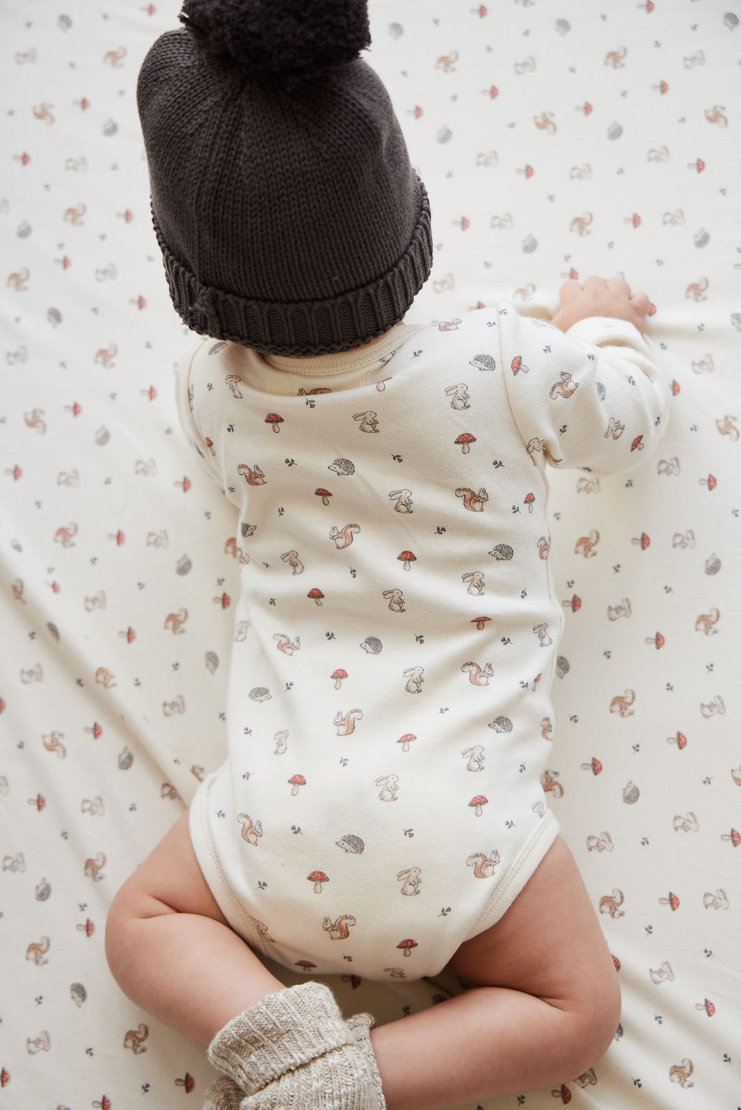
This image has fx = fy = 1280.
<question>How long is the ribbed sock cuff at (x=279, y=1036) from one end to the other? [cm] Roughly is fine. Don't use digits.</question>
<answer>seven centimetres</answer>
<question>What's the depth of the ribbed hat brim at (x=303, y=315) in this frame? [cm] Roughly is fine. Don't use digits.</question>
<answer>sixty centimetres</answer>
<question>The ribbed hat brim at (x=303, y=315) and the ribbed sock cuff at (x=279, y=1036): distance? [cm] Roughly is fine. Don't use digits.</question>
<answer>thirty-five centimetres</answer>
